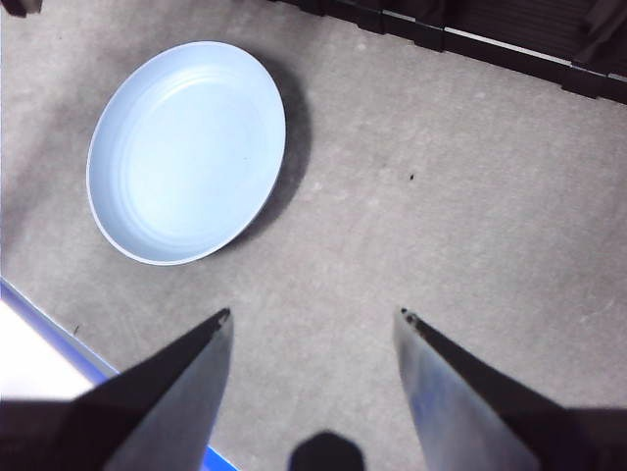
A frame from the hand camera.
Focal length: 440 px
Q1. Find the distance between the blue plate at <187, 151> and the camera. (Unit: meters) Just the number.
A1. 0.406

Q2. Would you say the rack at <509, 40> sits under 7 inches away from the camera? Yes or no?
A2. no

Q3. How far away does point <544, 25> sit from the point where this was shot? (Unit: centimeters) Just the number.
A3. 31.4

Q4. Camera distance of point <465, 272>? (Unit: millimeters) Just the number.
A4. 308

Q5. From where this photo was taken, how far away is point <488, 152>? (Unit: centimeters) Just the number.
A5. 31.9

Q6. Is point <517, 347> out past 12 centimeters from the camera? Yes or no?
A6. yes

